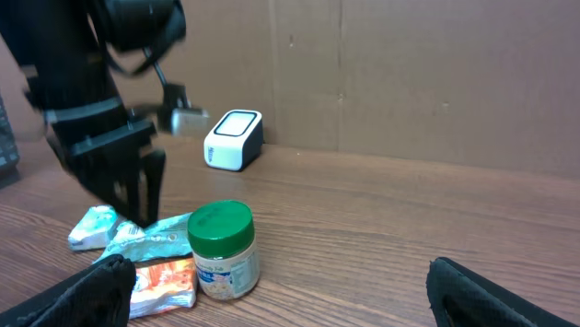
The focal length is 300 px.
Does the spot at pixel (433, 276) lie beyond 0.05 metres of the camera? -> yes
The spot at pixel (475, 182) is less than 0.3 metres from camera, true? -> no
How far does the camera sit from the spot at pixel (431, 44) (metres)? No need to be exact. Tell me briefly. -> Its depth is about 0.51 metres.
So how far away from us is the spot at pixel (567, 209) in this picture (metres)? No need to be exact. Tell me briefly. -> 0.43 metres or so.
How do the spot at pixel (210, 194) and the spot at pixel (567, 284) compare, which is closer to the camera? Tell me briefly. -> The spot at pixel (567, 284) is nearer the lens.
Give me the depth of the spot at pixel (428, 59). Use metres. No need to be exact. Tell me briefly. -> I'd say 0.52 metres.
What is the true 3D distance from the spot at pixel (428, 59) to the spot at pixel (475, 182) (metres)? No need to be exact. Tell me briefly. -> I get 0.23 metres.
